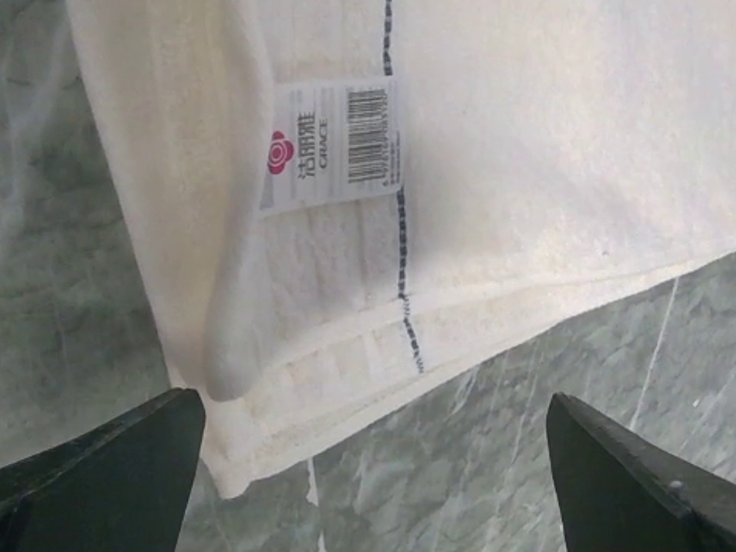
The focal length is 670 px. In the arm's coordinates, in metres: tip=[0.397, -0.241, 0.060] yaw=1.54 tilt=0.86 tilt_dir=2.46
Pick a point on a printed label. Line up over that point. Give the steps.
Printed label: pixel (335, 141)
Spot straight below the gripper: (289, 359)
Error right in the image ≈ 0.011 m
Error up in the image ≈ 0.058 m
Image right, in the arm's axes = (cos(yaw), sin(yaw)) = (cos(1.54), sin(1.54)) = (0.031, 1.000)
Image up, in the arm's axes = (-sin(yaw), cos(yaw)) = (-1.000, 0.031)
Move = error right × image right + error up × image up = 0.011 × (0.031, 1.000) + 0.058 × (-1.000, 0.031) = (-0.058, 0.013) m
Goal = tip + move = (0.397, -0.241) + (-0.058, 0.013) = (0.339, -0.228) m
Length of the move = √((-0.058)² + 0.013²) = 0.059 m
Lined up already (within 0.02 m)? 0.059 ≥ 0.02, so no
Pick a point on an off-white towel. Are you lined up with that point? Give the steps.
Off-white towel: pixel (607, 74)
Spot straight below the gripper: (289, 359)
Error right in the image ≈ 0.112 m
Error up in the image ≈ 0.081 m
Image right, in the arm's axes = (cos(yaw), sin(yaw)) = (cos(1.54), sin(1.54)) = (0.031, 1.000)
Image up, in the arm's axes = (-sin(yaw), cos(yaw)) = (-1.000, 0.031)
Move = error right × image right + error up × image up = 0.112 × (0.031, 1.000) + 0.081 × (-1.000, 0.031) = (-0.078, 0.115) m
Goal = tip + move = (0.397, -0.241) + (-0.078, 0.115) = (0.319, -0.126) m
Length of the move = √((-0.078)² + 0.115²) = 0.139 m
Lined up (within 0.02 m)? 0.139 ≥ 0.02, so no
